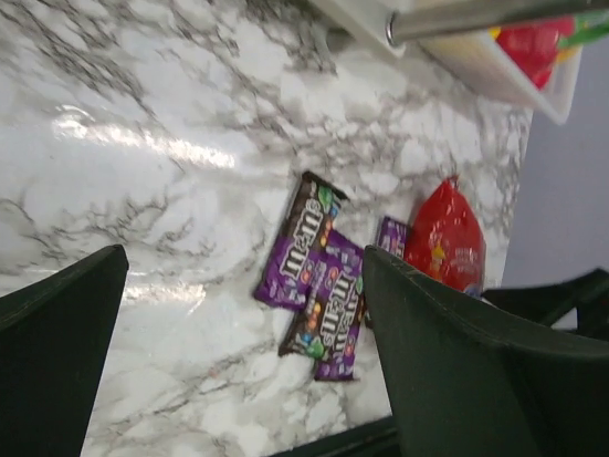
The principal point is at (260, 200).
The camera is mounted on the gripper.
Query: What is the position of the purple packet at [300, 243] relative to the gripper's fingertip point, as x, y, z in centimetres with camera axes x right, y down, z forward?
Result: (4.2, 2.1, 24.0)
